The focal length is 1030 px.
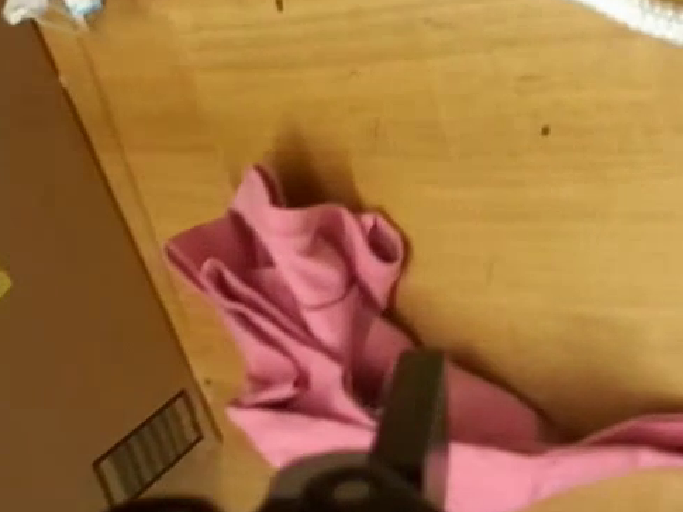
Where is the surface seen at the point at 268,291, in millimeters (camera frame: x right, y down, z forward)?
(-35, 18, 535)

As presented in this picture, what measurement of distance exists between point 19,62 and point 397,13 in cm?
23.7

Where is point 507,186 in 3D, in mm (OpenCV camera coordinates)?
(77, -32, 474)

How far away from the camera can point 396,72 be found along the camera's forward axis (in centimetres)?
48.1

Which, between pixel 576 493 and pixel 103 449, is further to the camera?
pixel 103 449

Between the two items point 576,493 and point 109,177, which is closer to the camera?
point 576,493

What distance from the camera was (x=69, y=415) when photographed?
61.5 cm

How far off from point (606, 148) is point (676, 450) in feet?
0.466

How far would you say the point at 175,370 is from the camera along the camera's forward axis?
2.208 feet

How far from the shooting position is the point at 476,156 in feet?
1.564

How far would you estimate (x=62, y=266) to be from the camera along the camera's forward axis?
61.2 centimetres

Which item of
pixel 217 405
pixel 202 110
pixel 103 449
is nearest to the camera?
pixel 202 110

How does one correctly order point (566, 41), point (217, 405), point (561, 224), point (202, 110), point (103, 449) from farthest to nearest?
point (217, 405) → point (103, 449) → point (202, 110) → point (561, 224) → point (566, 41)

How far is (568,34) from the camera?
41.9cm

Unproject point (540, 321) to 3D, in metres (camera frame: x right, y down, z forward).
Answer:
(0.097, 0.032, 0.500)

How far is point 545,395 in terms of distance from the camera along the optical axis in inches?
20.49

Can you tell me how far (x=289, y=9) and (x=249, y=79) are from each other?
50 millimetres

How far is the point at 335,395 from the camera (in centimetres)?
50.4

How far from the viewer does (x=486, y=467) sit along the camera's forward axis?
0.469 m

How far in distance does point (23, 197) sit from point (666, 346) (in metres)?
0.351

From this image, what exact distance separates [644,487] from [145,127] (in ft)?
1.090

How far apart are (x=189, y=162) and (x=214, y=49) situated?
76 mm

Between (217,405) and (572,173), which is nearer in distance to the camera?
(572,173)
